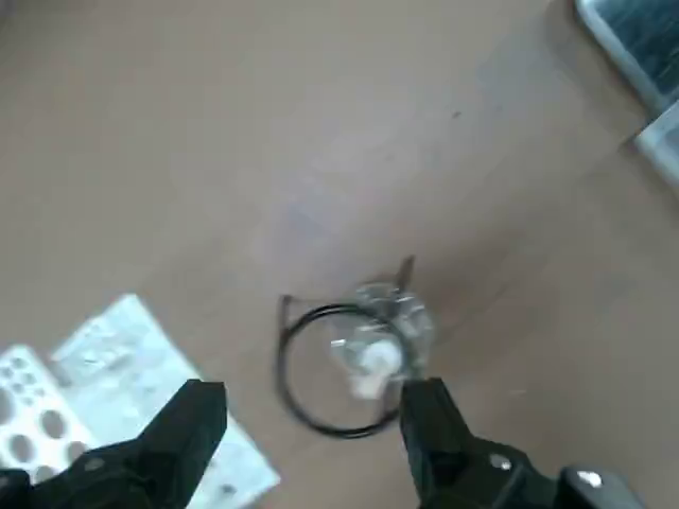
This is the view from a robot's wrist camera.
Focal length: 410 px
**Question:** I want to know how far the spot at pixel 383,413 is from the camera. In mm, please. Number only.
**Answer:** 362

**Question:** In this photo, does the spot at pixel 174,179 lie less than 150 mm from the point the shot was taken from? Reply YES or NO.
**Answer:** NO.

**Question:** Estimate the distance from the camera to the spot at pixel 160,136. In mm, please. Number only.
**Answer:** 348

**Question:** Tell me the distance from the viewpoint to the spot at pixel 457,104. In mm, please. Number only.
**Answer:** 322

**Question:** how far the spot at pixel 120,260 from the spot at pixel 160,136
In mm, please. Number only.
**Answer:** 116

